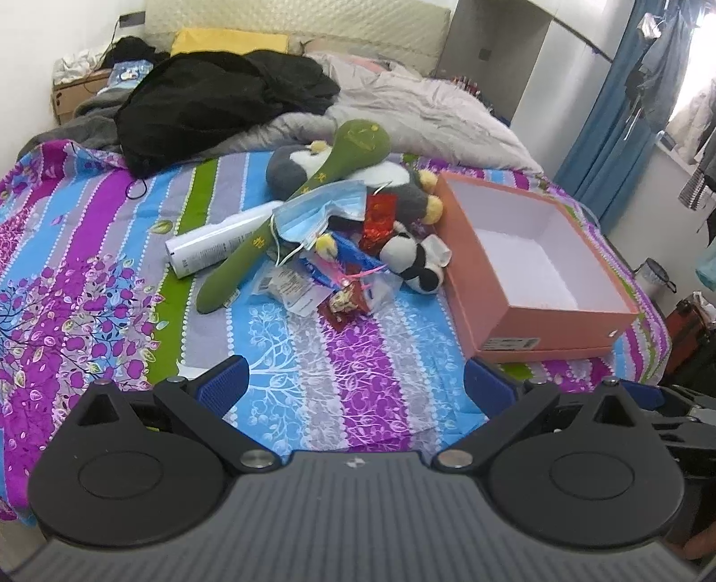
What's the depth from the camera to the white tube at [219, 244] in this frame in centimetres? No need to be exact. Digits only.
45

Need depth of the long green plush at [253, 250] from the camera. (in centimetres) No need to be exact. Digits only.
45

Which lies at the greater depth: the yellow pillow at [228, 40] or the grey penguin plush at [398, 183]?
yellow pillow

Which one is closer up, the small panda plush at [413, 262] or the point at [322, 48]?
small panda plush at [413, 262]

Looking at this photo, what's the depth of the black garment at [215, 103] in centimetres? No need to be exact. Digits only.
57

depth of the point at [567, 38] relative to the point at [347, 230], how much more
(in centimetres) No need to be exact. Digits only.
81

